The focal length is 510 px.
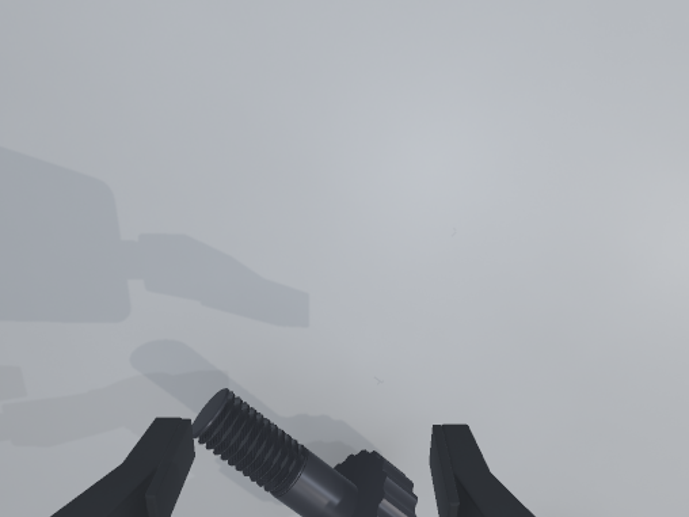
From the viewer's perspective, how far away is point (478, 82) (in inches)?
6.12

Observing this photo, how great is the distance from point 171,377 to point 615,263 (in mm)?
167

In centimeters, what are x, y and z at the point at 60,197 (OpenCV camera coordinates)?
(-9.4, -2.0, 17.1)

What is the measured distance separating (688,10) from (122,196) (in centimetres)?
18.1

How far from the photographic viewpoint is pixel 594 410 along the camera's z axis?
0.649 feet

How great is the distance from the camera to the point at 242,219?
0.565ft

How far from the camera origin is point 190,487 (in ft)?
0.71

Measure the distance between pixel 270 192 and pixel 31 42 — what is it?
0.267 feet

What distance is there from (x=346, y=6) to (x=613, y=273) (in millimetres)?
125

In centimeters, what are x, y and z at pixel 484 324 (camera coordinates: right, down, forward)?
(5.1, 2.4, 18.5)

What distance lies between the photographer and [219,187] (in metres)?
0.17

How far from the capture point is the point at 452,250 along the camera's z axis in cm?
17.5

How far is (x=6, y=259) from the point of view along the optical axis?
0.587 ft

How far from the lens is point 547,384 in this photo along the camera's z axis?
0.636 ft

